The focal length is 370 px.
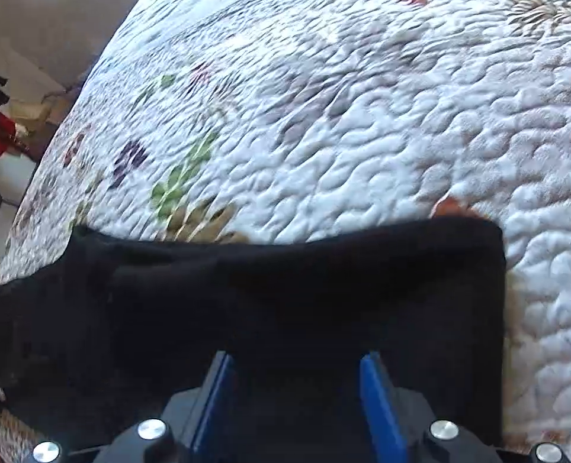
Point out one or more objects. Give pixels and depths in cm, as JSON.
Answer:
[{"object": "pants", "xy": [307, 294], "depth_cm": 18.0}]

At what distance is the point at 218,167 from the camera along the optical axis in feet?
1.00

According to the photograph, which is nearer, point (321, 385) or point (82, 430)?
point (321, 385)

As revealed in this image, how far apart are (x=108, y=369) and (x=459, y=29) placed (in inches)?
15.36

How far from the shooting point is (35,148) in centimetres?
183.7

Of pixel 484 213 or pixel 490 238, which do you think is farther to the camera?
pixel 484 213

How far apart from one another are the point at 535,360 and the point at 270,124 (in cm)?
25.1

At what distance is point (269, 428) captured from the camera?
166 mm

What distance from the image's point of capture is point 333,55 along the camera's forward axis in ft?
0.97

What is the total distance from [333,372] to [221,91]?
12.60 inches

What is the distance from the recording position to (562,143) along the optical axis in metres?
0.15

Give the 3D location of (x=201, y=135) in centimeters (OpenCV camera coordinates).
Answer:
(-8.3, -9.7, 34.7)

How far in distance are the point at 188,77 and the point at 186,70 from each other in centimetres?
2.9

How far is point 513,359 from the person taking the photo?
0.441 feet

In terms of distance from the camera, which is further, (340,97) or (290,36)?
(290,36)

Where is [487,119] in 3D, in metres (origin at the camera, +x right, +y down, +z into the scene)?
(0.120, -0.071, 0.188)

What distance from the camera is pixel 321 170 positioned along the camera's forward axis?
0.24 meters

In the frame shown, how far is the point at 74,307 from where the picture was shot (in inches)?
11.97
